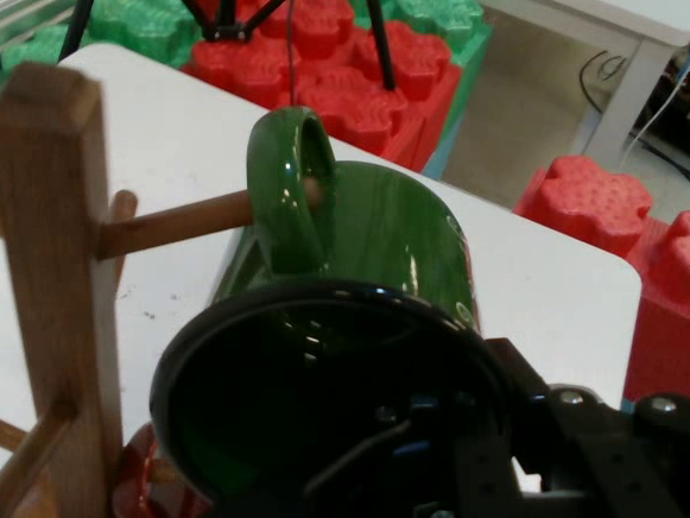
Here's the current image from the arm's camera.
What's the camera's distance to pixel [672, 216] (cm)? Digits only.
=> 165.6
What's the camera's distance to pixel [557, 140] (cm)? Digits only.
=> 173.8
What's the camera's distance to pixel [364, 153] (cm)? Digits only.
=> 69.9
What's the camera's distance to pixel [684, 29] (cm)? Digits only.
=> 100.4
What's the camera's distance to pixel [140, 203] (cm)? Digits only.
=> 60.3
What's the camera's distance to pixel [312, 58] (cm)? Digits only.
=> 97.3
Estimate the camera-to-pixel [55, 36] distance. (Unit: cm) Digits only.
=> 85.7
